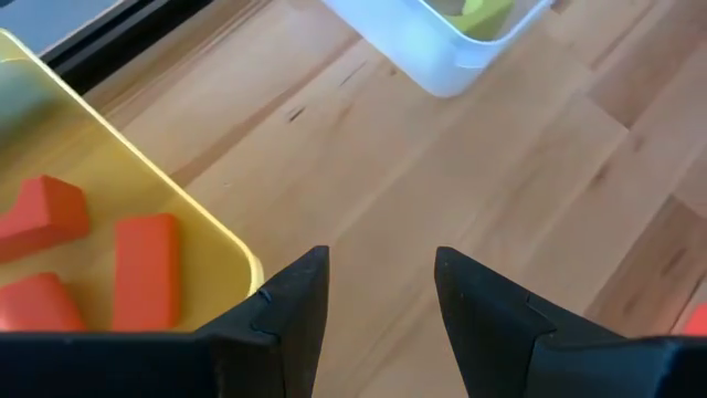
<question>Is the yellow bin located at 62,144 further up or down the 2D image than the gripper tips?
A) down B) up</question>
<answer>B) up</answer>
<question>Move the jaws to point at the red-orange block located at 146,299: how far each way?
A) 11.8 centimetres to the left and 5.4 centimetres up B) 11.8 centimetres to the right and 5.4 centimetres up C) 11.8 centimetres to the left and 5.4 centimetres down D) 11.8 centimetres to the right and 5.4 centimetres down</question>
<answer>C) 11.8 centimetres to the left and 5.4 centimetres down</answer>
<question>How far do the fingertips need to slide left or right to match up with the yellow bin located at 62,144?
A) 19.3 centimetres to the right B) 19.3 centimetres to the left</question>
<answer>B) 19.3 centimetres to the left</answer>
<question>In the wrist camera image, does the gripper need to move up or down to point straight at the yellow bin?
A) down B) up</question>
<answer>B) up</answer>
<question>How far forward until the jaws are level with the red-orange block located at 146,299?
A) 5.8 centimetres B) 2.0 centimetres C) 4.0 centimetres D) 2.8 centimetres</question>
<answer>A) 5.8 centimetres</answer>
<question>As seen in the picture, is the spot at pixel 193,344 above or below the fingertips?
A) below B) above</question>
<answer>A) below</answer>
